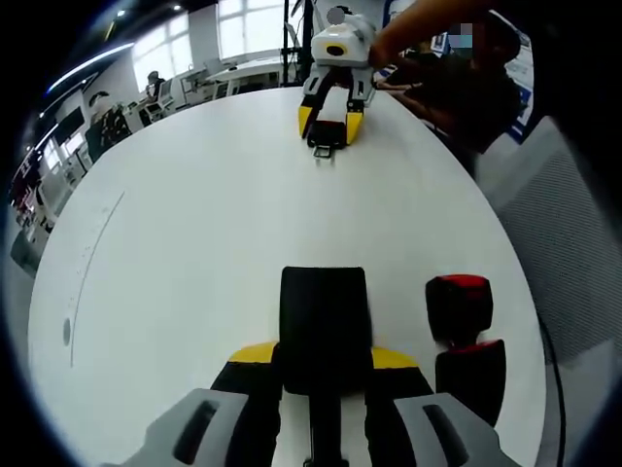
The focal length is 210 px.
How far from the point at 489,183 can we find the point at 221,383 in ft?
1.23

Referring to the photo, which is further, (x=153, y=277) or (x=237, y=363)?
(x=153, y=277)

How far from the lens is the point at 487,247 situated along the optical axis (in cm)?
17.1

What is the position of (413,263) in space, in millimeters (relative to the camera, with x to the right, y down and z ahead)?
(77, 13, 159)

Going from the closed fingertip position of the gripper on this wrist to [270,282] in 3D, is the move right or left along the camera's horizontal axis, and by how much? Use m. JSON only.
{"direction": "left", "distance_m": 0.041}

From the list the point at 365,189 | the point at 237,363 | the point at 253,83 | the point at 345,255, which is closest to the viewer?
the point at 237,363

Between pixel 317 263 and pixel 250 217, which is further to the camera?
pixel 250 217

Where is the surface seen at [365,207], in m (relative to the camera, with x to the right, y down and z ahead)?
(0.043, -0.038, 0.190)

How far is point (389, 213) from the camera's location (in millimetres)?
187

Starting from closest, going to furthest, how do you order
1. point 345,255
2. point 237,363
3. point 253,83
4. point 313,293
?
1. point 237,363
2. point 313,293
3. point 345,255
4. point 253,83

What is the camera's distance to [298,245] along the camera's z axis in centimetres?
16.5

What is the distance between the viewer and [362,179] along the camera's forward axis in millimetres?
213

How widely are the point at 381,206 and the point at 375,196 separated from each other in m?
0.01

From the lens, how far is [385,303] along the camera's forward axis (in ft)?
0.46

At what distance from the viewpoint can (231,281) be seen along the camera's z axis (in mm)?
146

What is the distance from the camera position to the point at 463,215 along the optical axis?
0.19 meters

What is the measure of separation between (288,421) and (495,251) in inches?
9.84

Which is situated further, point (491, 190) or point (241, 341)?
point (491, 190)

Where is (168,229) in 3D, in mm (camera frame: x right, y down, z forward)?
(-159, -19, 171)

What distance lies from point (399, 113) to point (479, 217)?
309 mm

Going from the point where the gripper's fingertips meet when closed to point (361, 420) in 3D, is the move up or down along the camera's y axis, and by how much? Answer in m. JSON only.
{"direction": "down", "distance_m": 0.052}

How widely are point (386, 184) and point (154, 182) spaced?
31.9 cm

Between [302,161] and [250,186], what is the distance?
0.07 meters

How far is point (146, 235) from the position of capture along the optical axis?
0.17 meters

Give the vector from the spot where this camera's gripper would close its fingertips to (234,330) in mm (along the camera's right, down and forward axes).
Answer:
(-64, -1, 11)

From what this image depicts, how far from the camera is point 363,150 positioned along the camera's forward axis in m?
0.25

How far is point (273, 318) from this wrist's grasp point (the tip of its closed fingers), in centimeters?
4.1
